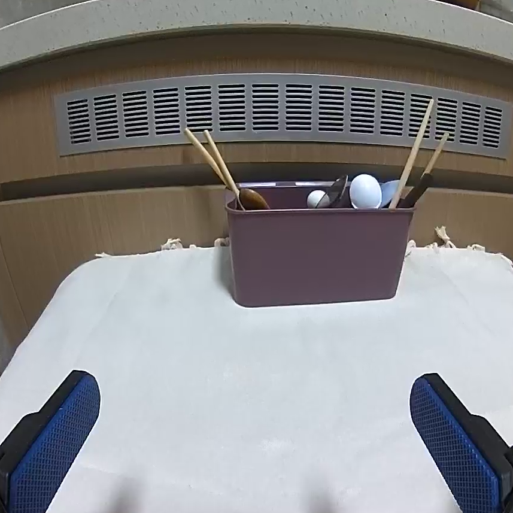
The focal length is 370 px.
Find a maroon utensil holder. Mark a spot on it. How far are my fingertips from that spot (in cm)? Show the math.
Where the fingertips would meet: pixel (253, 360), depth ≈ 13.1 cm
Maroon utensil holder: pixel (293, 255), depth ≈ 34.9 cm
Forward = object depth − fingertip depth = 34.9 − 13.1 = 21.8 cm
Right of the fingertips ≈ 3.7 cm
Down from the fingertips ≈ -4.3 cm
Straight-line distance = √(forward² + right² + down²) = √(21.8² + 3.7² + (-4.3)²) = 22.5 cm
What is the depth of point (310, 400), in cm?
26.4
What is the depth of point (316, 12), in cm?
31.8
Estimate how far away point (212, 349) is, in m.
0.317
